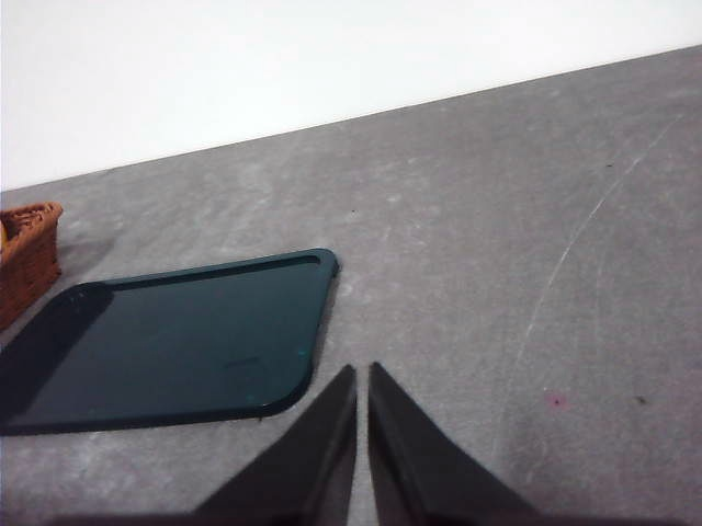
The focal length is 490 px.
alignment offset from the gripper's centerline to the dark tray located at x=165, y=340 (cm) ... left: 14.2 / down: 11.2
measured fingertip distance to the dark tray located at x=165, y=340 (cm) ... 27.9
